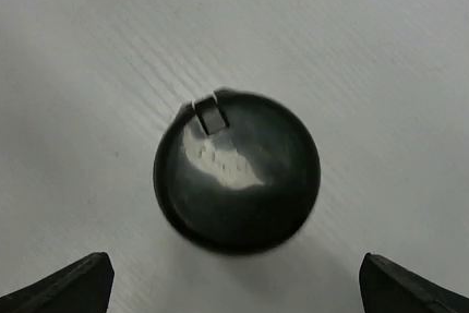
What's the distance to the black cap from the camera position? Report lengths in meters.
0.098
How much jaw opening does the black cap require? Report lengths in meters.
0.039
